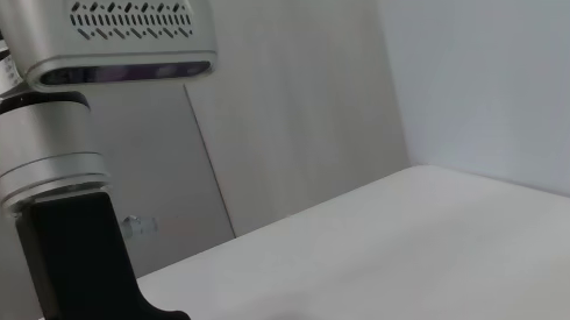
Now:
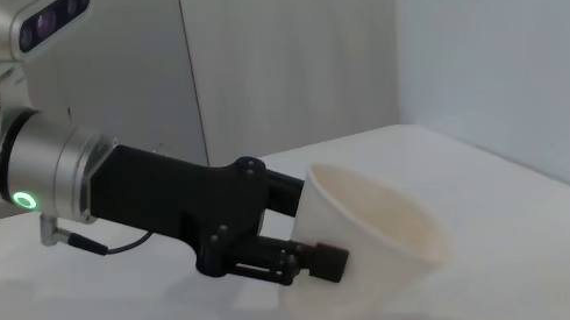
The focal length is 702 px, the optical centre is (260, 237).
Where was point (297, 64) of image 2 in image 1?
[305, 125]
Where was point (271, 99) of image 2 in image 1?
[285, 161]
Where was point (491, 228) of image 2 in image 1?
[516, 252]
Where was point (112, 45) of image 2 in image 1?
[128, 135]
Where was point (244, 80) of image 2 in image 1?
[257, 147]
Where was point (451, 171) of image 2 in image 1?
[469, 203]
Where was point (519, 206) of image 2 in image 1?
[540, 227]
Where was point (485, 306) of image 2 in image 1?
out of view
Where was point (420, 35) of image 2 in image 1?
[417, 81]
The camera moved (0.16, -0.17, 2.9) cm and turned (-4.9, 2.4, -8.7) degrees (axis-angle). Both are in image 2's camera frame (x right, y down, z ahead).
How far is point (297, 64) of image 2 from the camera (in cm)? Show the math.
Same point in image 1: (305, 125)
Lens distortion: small
Without the rotation = (305, 125) rotated by (4.9, -2.4, 8.7) degrees = (297, 69)
Disparity in y = 69 - 64 = 5 px, too small to triangulate
Depth by eye ≈ 112.6 cm
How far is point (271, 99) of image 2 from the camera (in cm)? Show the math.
Same point in image 1: (285, 161)
Lens distortion: small
Without the rotation = (285, 161) rotated by (4.9, -2.4, 8.7) degrees = (272, 102)
Disparity in y = 102 - 99 = 3 px, too small to triangulate
Depth by eye ≈ 126.0 cm
